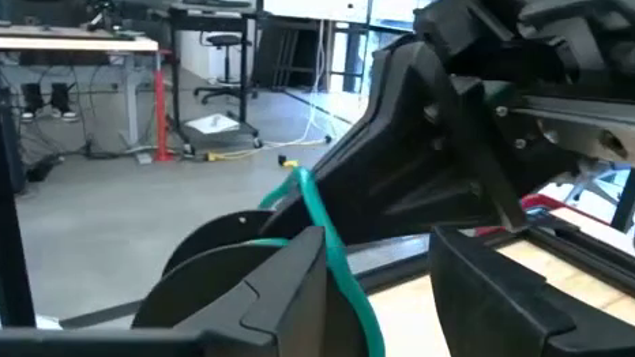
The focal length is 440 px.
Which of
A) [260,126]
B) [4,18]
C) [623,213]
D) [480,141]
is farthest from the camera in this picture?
[260,126]

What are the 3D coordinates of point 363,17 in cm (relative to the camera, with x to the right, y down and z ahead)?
(47.4, -166.9, 451.3)

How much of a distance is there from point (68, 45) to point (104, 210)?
0.962m

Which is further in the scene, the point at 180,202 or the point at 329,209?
the point at 180,202

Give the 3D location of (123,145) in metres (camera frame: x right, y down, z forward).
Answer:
(-1.398, -0.242, 3.209)

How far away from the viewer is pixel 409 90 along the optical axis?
0.400ft

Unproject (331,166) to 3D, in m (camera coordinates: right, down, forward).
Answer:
(0.004, -0.004, 0.135)

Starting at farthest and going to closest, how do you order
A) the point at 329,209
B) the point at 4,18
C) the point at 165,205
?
the point at 4,18
the point at 165,205
the point at 329,209

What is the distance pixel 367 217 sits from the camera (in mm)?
138

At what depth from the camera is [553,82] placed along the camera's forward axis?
0.338ft

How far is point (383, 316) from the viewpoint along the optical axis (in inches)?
18.50

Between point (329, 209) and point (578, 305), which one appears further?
point (329, 209)

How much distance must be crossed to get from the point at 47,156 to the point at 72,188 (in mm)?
469

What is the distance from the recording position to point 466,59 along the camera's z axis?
0.134 m

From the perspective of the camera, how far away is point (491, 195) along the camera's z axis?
0.396ft

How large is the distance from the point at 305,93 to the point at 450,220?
16.029 ft

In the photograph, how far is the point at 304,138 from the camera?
12.578ft

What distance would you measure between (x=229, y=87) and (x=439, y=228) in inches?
173.38

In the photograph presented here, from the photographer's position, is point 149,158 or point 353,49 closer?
point 149,158

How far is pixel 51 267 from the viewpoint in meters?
1.843

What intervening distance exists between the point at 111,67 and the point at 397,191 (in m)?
3.516

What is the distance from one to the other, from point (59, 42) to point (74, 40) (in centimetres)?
8.9

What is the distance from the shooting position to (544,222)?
0.672m
